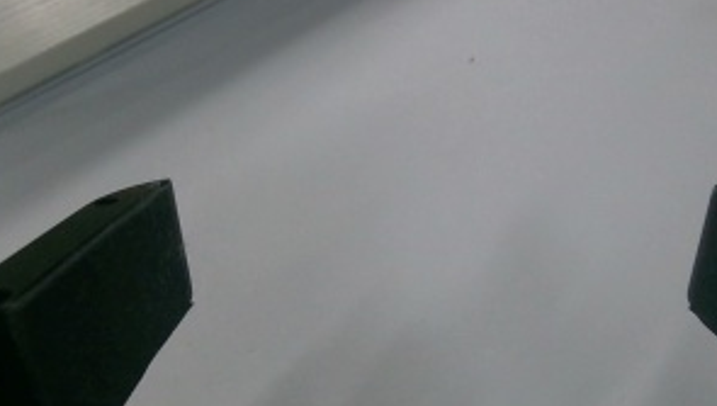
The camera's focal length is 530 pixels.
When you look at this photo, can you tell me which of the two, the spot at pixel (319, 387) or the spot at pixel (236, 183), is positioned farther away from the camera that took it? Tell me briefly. The spot at pixel (236, 183), by depth.
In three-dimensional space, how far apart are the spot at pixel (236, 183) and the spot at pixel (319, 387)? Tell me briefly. Estimated: 7.0 cm.
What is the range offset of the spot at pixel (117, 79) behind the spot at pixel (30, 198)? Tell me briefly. About 2.8 cm.
